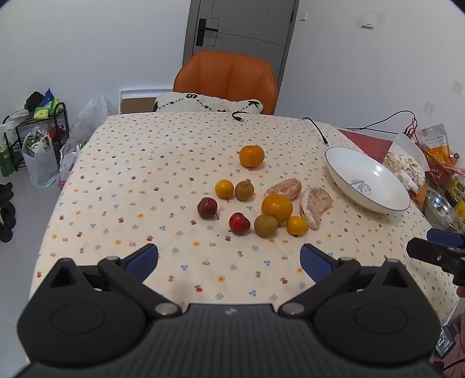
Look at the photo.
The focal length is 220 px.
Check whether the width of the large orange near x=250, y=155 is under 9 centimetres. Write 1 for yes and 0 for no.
1

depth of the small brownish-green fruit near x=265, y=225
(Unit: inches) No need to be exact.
10

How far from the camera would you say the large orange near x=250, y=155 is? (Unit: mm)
349

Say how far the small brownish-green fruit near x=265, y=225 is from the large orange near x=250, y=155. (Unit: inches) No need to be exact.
6

